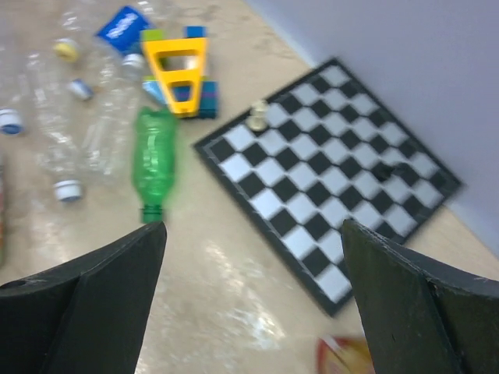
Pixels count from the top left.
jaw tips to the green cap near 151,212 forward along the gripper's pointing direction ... 16.0 cm.
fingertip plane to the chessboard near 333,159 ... 26.4 cm.
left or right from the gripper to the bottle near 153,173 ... Left.
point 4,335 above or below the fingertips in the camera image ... Below.
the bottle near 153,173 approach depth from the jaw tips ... 19.6 cm.
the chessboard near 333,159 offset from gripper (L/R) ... 12.2 cm to the right.
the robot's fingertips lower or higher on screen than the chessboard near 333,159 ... Lower.
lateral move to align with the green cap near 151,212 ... 13.9 cm to the left.
